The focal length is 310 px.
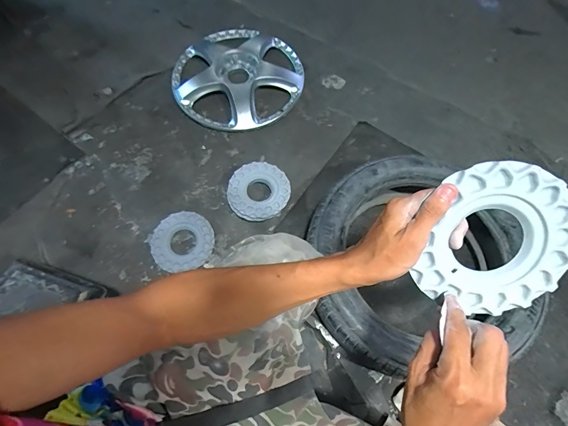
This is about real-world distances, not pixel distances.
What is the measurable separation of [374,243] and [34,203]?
1.028 meters

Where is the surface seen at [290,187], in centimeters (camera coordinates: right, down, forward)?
(1.7, -6.9, 86.4)

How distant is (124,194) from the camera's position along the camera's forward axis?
92.1cm

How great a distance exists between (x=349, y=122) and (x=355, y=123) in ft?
0.059

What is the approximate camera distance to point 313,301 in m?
0.442

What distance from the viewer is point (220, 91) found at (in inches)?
40.64

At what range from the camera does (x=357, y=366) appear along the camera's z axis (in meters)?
0.740

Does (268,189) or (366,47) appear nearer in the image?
(268,189)

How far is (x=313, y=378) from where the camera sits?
51.7 cm

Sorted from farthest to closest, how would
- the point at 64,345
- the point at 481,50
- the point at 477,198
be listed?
1. the point at 481,50
2. the point at 477,198
3. the point at 64,345

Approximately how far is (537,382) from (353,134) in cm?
78.2

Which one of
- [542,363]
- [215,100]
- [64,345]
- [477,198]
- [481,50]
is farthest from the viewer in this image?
[481,50]

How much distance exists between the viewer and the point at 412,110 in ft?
3.396

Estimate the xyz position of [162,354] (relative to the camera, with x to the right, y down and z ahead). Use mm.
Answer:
(-147, 171, 378)

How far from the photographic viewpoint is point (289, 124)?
3.278 feet

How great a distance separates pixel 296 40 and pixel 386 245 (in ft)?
3.498

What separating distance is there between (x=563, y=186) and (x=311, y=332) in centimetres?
58.7

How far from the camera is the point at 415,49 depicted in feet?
3.701

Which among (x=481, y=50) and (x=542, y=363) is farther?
(x=481, y=50)

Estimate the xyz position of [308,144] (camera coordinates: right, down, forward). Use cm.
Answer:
(7.5, -21.2, 97.3)

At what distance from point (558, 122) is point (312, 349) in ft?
3.615

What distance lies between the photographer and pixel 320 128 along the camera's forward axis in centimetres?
99.6

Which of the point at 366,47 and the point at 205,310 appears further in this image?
the point at 366,47
